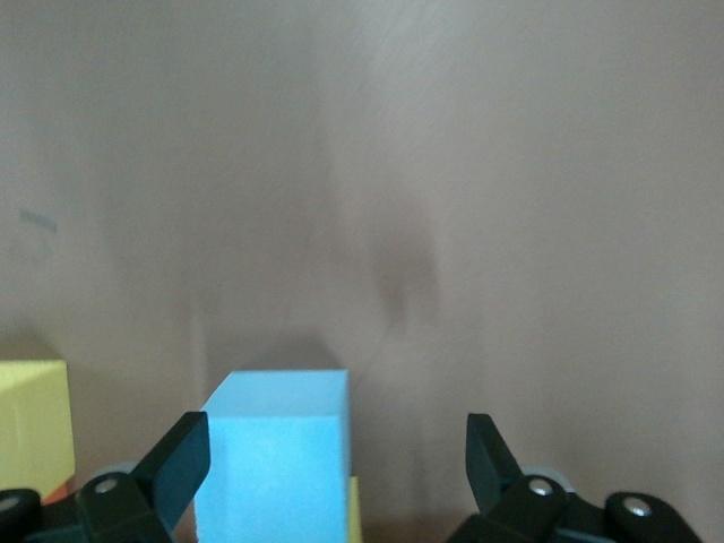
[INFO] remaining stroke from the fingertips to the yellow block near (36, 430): 4.0cm
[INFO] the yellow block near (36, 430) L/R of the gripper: Left
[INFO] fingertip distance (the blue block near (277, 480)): 2.6cm
